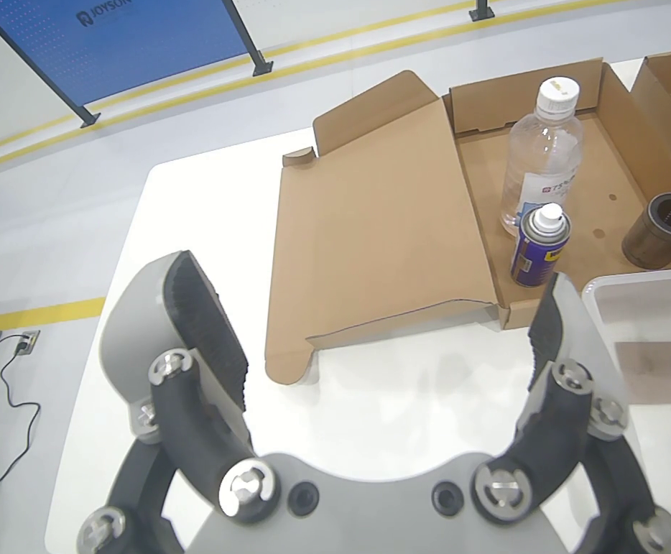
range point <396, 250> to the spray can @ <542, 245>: 151mm
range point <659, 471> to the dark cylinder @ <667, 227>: 216mm
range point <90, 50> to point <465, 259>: 3052mm
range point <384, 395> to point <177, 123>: 2510mm
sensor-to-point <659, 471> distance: 258mm
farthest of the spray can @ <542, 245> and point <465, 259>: point <465, 259>
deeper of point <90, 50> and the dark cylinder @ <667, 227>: point <90, 50>
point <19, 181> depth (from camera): 2614mm
